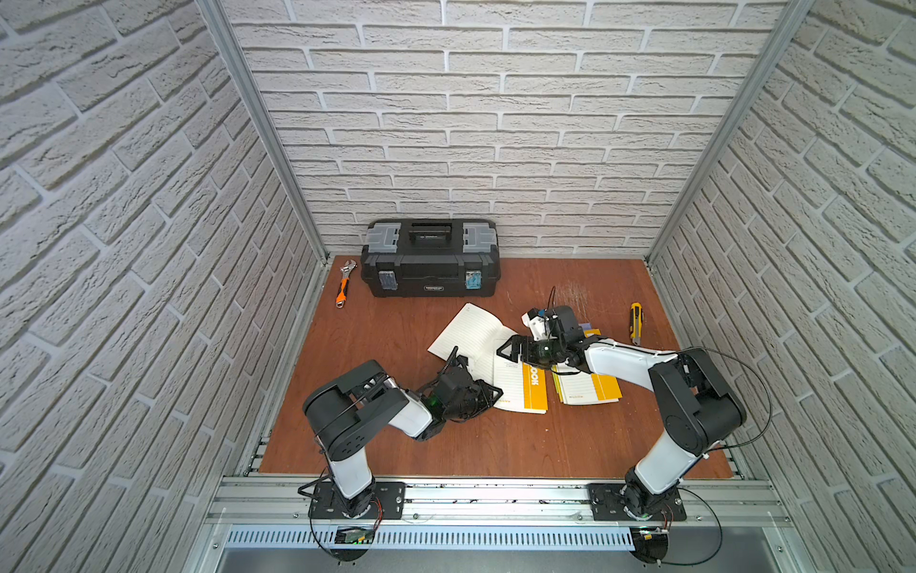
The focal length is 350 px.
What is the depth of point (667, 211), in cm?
112.9
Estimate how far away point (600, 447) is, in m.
0.83
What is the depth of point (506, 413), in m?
0.88
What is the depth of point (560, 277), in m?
1.18
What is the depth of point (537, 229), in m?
1.19
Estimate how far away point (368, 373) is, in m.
0.54
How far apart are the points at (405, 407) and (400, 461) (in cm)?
37.1
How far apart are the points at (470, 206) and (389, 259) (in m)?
0.32
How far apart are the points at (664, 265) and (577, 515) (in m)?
0.87
